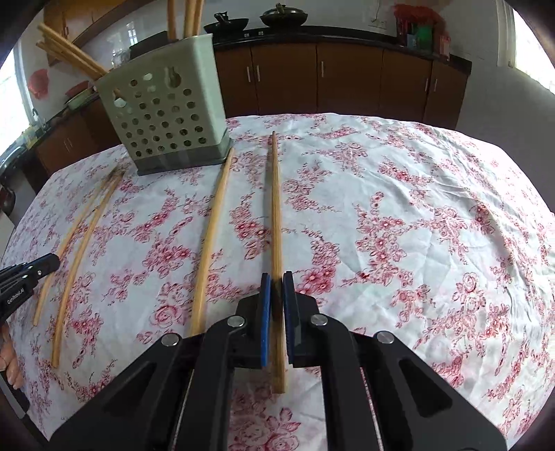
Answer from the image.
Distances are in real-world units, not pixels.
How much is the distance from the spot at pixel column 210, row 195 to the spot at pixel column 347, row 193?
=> Looks like 0.126m.
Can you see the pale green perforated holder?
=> Yes.
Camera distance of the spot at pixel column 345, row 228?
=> Roughly 0.158m from the viewpoint.
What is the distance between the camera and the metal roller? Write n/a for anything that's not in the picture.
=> n/a
